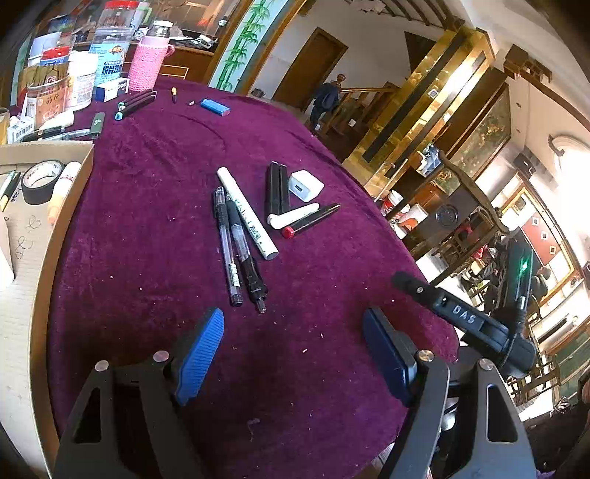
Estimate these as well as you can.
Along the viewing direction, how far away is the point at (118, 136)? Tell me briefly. 8.8 inches or so.
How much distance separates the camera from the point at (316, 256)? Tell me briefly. Approximately 10.5 inches.
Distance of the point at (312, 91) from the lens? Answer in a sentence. That's 166.8 inches.
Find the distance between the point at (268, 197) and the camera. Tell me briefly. About 11.2 inches.
